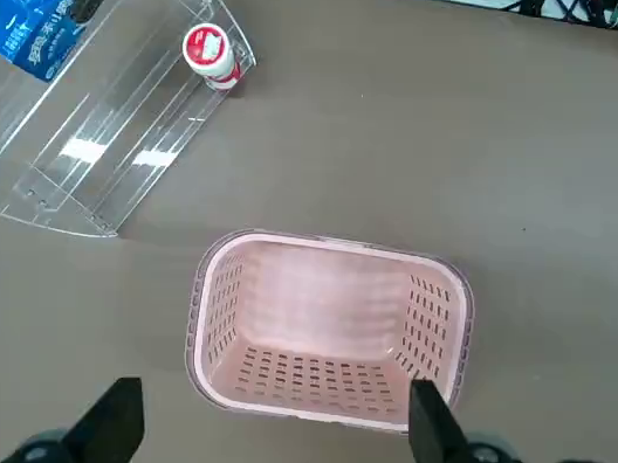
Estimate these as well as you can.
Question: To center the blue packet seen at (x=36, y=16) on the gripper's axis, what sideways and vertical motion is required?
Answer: left 22.0 cm, up 20.8 cm

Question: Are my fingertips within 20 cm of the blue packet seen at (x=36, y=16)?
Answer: nope

